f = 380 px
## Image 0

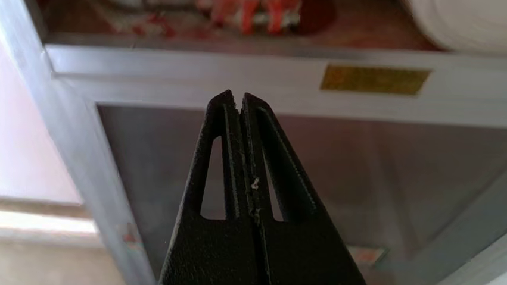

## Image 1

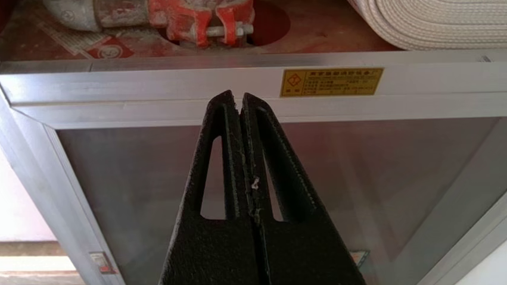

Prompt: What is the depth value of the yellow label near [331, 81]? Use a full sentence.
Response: The distance between the lens and the yellow label near [331, 81] is 0.37 meters.

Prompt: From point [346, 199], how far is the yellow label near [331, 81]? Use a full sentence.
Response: The distance of point [346, 199] from the yellow label near [331, 81] is about 0.22 meters.

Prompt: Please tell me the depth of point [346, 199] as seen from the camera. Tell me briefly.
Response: The image puts point [346, 199] at a depth of 0.53 meters.

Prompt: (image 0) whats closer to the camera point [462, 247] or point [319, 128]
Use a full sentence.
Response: Of point [462, 247] and point [319, 128], nearest the camera position is point [319, 128].

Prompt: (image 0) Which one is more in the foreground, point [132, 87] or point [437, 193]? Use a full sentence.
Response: Comparing point [132, 87] with point [437, 193], the nearer to the camera is point [132, 87].

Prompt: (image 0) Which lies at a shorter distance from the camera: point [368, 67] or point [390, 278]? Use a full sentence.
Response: Between point [368, 67] and point [390, 278], the one that comes first in depth is point [368, 67].

